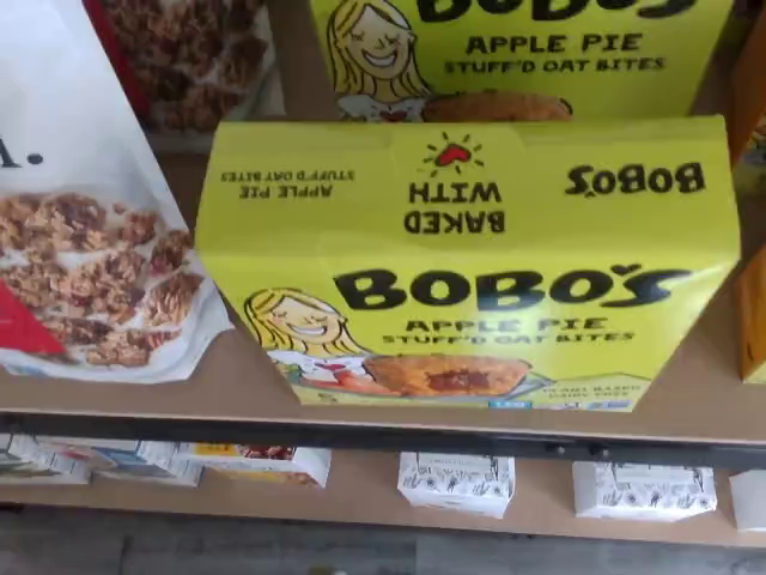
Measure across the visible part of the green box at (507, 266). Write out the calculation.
Actual span: about 15.3 cm
Opposite edges: (209, 270), (736, 263)
Span in pixels = sqrt((736 - 209)^2 + (270 - 263)^2) = 527 px
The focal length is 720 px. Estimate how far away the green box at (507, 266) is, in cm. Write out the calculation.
Distance from the camera = focal length * actual span / span in pixels = 720 * 15.3 / 527 = 20.9 cm
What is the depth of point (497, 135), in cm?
21.5
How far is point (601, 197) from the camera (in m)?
0.20
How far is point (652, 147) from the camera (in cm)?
20.7
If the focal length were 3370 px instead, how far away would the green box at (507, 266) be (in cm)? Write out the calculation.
Distance from the camera = focal length * actual span / span in pixels = 3370 * 15.3 / 527 = 97.8 cm
